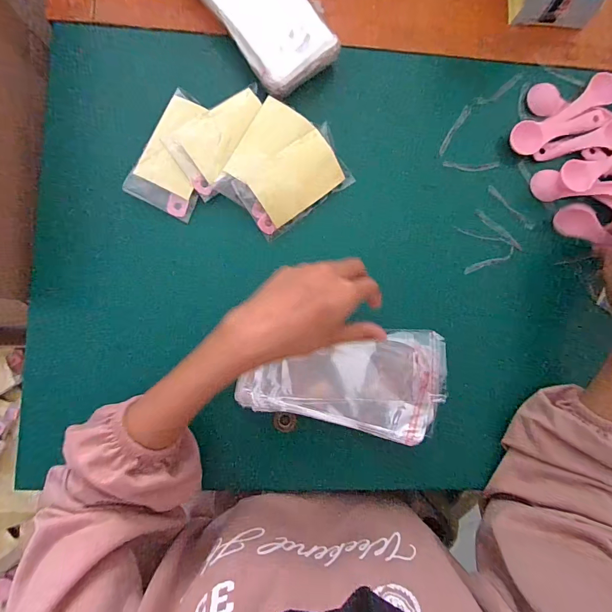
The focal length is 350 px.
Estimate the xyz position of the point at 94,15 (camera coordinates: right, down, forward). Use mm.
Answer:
(-221, -304, 369)

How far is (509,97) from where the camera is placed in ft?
1.325

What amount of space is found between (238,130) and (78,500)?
351 mm

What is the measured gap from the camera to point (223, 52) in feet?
1.252

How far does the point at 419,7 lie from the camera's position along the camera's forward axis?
15.98 inches

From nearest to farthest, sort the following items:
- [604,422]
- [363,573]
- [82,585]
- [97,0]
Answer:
1. [82,585]
2. [363,573]
3. [604,422]
4. [97,0]

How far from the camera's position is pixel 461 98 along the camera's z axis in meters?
0.396

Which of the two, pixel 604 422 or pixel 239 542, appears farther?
pixel 604 422

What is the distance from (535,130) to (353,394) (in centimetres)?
35.1

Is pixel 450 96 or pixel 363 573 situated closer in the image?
pixel 363 573

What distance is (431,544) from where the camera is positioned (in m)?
0.308

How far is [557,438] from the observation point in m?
0.330

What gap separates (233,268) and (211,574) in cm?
26.6

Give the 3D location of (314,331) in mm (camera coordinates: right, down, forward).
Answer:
(6, 19, 256)

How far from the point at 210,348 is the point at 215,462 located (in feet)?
0.486

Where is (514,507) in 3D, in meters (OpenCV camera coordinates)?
(0.198, 0.191, 0.334)

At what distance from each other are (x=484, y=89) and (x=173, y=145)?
349 millimetres

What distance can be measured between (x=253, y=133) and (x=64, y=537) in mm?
377

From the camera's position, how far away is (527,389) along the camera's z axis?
37.3 cm

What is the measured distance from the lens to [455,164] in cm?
39.7

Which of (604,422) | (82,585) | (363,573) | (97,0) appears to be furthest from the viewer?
(97,0)

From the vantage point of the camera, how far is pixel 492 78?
402 millimetres
